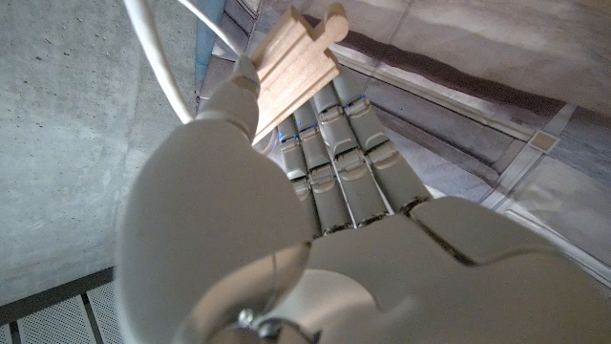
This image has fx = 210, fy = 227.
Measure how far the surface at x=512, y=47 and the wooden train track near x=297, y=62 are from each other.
455 millimetres
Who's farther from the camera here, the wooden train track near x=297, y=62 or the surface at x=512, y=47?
the surface at x=512, y=47
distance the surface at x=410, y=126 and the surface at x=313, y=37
381 millimetres
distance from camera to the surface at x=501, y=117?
355 millimetres
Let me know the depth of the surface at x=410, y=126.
424 millimetres
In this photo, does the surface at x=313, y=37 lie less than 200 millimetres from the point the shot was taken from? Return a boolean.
true
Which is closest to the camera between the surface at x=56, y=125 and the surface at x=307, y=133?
the surface at x=307, y=133
